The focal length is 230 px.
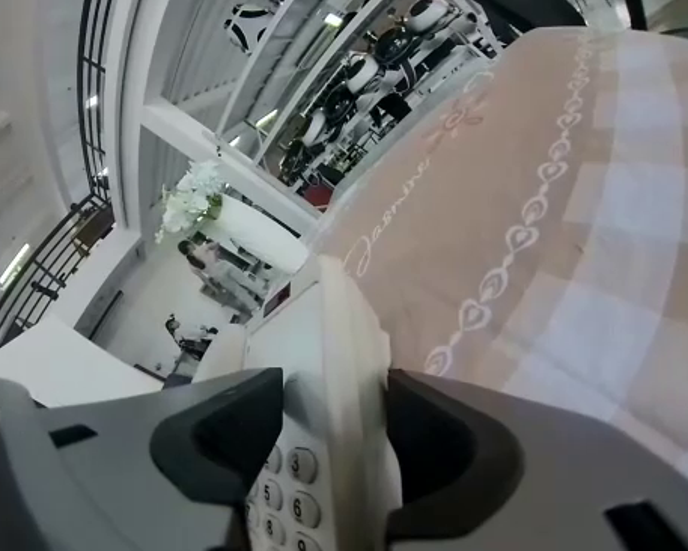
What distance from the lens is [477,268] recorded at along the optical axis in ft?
0.410

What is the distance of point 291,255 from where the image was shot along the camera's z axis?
401 millimetres

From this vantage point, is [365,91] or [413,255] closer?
[413,255]

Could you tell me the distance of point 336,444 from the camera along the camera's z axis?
0.236 feet

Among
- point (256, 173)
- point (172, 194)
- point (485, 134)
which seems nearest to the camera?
point (485, 134)

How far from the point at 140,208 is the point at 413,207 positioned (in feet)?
12.989

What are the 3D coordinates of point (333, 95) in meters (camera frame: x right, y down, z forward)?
(-0.070, -1.340, 1.399)

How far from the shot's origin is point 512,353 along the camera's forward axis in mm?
88

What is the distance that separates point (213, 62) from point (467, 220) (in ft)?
12.289

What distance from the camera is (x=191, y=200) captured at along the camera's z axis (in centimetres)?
28.3

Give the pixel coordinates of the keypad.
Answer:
[285,493]

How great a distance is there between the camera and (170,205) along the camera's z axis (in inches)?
10.71

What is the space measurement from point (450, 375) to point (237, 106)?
7.193 ft

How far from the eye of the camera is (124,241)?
110.18 inches

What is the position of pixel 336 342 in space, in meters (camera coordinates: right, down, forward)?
(-0.003, 0.028, 0.093)

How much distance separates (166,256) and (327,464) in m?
5.509

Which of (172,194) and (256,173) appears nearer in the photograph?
(172,194)

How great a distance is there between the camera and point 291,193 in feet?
6.657
